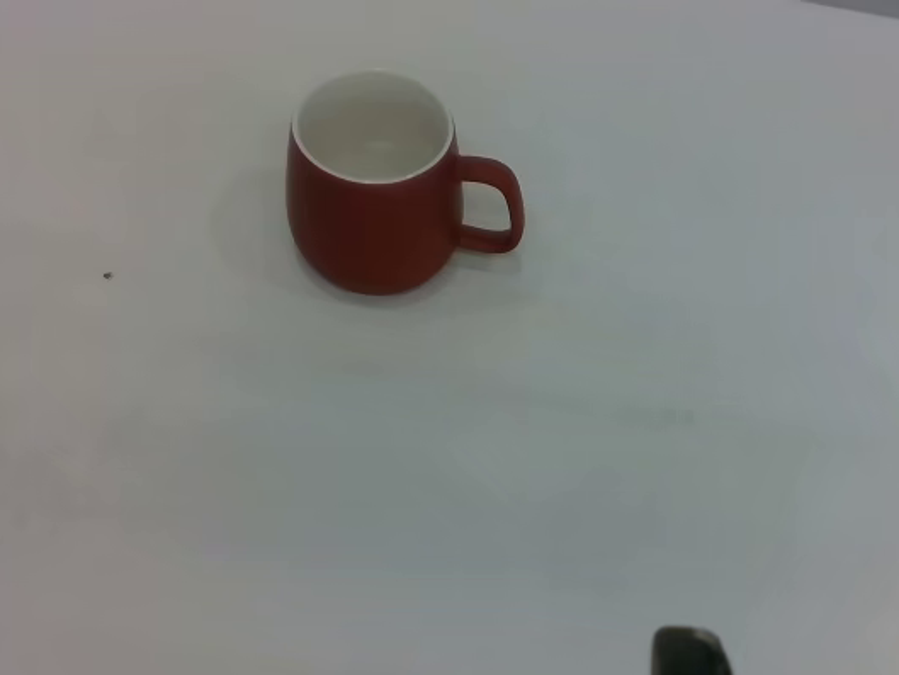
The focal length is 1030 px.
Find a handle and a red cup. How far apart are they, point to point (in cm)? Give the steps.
Handle: pixel (485, 170), depth ≈ 54.9 cm
Red cup: pixel (361, 228), depth ≈ 52.1 cm
Difference across the image ≈ 7.1 cm
Depth difference = 54.9 − 52.1 = 2.8 cm
Total distance = √(difference across the image² + depth difference²) = √(7.1² + 2.8²) = 7.6 cm
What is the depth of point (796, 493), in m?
0.523
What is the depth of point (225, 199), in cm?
58.9
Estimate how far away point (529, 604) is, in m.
0.483
